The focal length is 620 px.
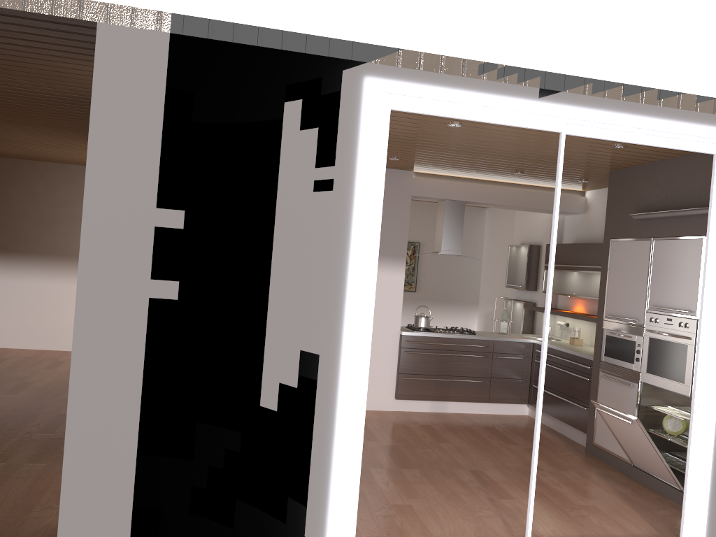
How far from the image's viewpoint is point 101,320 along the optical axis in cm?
307

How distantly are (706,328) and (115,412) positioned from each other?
11.3ft

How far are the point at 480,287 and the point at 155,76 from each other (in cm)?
789

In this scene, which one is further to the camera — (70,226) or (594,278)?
(70,226)

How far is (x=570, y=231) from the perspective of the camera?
7.67m

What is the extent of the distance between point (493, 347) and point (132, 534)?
4824 mm

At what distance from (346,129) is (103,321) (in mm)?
1577

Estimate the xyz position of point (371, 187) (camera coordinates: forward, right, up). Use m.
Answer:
(3.34, 0.07, 0.44)

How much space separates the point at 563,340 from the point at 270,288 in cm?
519

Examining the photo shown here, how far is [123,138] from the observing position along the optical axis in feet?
10.1

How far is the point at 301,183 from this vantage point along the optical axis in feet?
10.6

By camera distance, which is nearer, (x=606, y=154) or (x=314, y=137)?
(x=314, y=137)

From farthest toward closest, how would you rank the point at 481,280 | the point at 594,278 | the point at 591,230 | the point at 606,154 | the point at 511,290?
the point at 481,280, the point at 511,290, the point at 591,230, the point at 594,278, the point at 606,154

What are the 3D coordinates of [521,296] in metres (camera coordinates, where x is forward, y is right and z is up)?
(8.46, 2.24, -0.39)

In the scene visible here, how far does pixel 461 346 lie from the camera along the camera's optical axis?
702 centimetres

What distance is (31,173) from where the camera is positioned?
8.85 metres

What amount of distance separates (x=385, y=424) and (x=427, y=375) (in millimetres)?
880

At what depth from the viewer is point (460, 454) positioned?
18.2ft

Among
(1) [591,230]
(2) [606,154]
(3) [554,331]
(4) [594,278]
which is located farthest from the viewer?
(3) [554,331]

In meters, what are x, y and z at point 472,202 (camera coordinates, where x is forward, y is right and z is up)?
(7.15, 1.32, 0.76)

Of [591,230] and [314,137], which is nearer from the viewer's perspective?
[314,137]

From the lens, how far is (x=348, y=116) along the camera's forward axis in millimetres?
3287

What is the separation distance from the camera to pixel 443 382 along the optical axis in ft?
22.9
